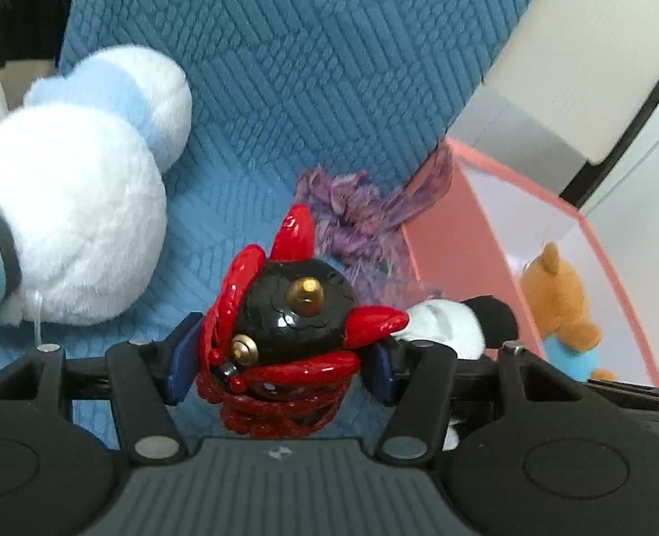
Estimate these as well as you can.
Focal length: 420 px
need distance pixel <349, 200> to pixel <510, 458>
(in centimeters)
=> About 35.1 centimeters, straight-line.
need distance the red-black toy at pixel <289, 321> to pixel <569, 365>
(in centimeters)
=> About 37.0 centimeters, straight-line.
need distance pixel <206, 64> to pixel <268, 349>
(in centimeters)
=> About 30.8 centimeters, straight-line.
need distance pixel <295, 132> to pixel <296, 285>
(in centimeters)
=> About 29.6 centimeters, straight-line.
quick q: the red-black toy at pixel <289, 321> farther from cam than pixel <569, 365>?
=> no
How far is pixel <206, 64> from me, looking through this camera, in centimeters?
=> It's roughly 32.9 centimeters from the lens.
